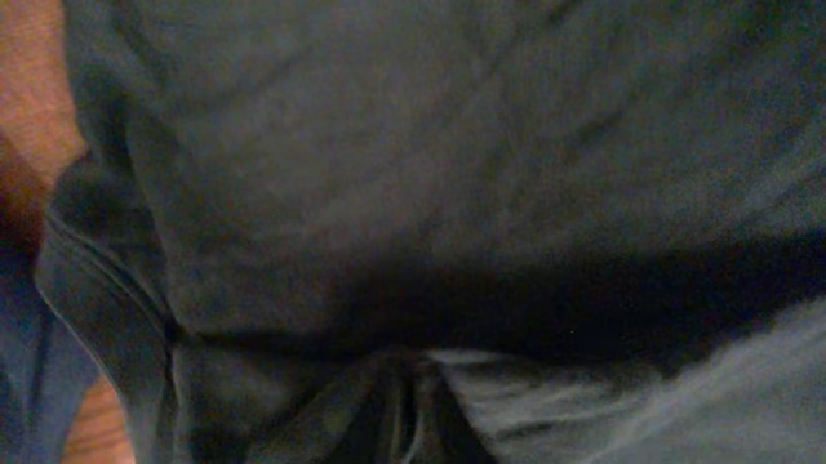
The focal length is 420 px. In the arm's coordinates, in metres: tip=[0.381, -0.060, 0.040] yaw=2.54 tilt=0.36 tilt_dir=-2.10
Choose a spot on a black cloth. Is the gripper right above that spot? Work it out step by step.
Black cloth: at (483, 191)
Spot straight below the gripper: (415, 318)
Gap right in the picture ≈ 0.022 m
Gap up in the picture ≈ 0.044 m
Picture right, in the arm's axes = (cos(yaw), sin(yaw)) = (cos(2.54), sin(2.54)) = (-0.824, 0.566)
Picture up, in the arm's axes = (-sin(yaw), cos(yaw)) = (-0.566, -0.824)
Move = gap right · picture right + gap up · picture up = 0.022 · (-0.824, 0.566) + 0.044 · (-0.566, -0.824) = (-0.043, -0.024) m
Target = tip + move = (0.381, -0.060) + (-0.043, -0.024) = (0.338, -0.084) m
Length of the move = √((-0.043)² + (-0.024)²) = 0.049 m
Lined up (within 0.02 m)? 0.049 ≥ 0.02, so no
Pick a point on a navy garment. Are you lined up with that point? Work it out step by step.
Navy garment: at (47, 366)
Spot straight below the gripper: (415, 318)
Gap right in the picture ≈ -0.113 m
Gap up in the picture ≈ -0.012 m
Picture right, in the arm's axes = (cos(yaw), sin(yaw)) = (cos(2.54), sin(2.54)) = (-0.824, 0.566)
Picture up, in the arm's axes = (-sin(yaw), cos(yaw)) = (-0.566, -0.824)
Move = gap right · picture right + gap up · picture up = -0.113 · (-0.824, 0.566) + (-0.012) · (-0.566, -0.824) = (0.100, -0.054) m
Target = tip + move = (0.381, -0.060) + (0.100, -0.054) = (0.481, -0.114) m
Length of the move = √(0.100² + (-0.054)²) = 0.114 m
Lined up (within 0.02 m)? 0.114 ≥ 0.02, so no
